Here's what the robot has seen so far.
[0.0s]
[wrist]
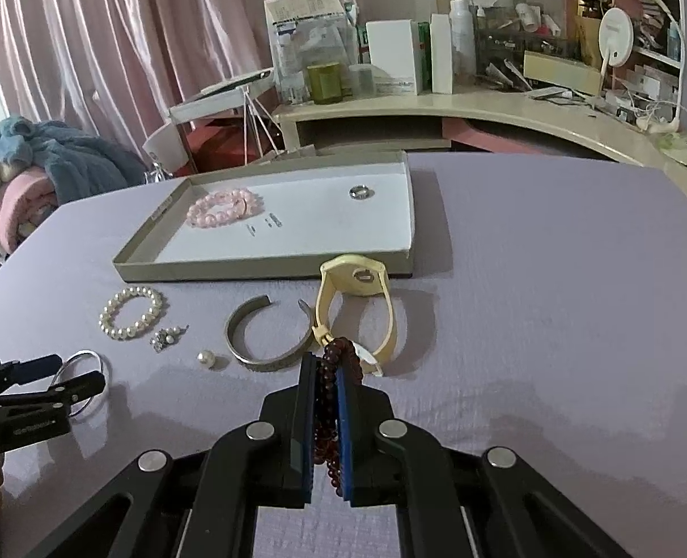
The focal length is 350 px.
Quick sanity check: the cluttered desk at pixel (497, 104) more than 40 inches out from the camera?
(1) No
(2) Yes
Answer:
1
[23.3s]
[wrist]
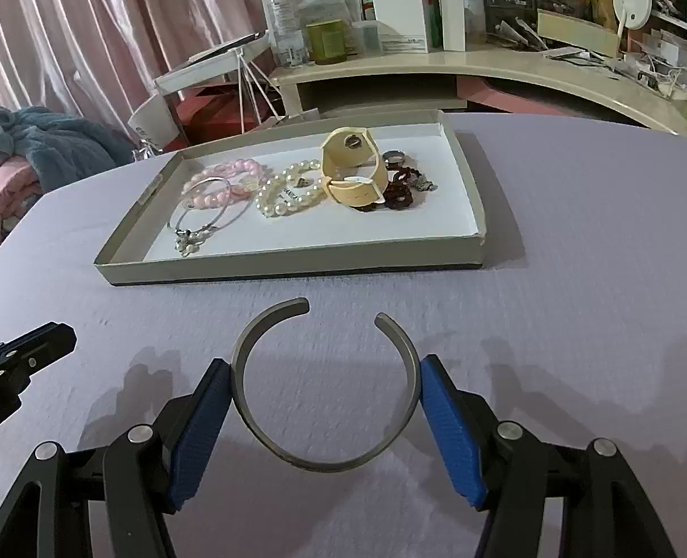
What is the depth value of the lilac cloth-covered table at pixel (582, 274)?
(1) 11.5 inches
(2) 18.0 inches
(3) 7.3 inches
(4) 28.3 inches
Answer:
3
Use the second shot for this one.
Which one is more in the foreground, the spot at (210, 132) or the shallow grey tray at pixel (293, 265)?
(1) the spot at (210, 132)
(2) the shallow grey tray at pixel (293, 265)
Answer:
2
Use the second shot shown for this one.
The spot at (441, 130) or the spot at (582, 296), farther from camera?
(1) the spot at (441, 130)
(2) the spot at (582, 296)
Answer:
1
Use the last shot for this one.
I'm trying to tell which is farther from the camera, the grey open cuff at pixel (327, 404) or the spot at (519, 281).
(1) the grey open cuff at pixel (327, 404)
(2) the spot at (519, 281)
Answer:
2
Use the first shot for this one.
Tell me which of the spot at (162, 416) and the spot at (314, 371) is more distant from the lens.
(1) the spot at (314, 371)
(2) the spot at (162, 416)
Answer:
2
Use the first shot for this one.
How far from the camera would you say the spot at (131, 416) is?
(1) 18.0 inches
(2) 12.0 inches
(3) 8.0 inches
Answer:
3
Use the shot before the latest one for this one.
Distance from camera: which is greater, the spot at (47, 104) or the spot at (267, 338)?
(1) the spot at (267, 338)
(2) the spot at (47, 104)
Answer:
2
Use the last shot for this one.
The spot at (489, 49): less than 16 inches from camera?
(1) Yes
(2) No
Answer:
2
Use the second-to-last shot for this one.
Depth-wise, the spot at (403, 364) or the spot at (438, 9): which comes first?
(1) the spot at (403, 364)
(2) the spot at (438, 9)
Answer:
1
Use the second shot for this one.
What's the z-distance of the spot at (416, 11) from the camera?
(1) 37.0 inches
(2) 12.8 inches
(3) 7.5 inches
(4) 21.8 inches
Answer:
4
